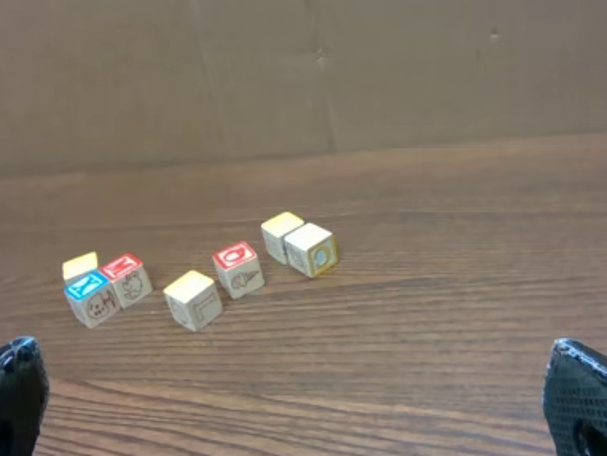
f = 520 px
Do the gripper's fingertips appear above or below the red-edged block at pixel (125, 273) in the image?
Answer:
below
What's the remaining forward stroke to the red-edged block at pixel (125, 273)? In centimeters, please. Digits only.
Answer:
29.1
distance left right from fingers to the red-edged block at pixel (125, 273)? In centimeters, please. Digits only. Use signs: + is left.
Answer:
14.3
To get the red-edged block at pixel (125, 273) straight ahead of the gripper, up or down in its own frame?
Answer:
down
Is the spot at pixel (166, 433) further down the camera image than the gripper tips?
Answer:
yes
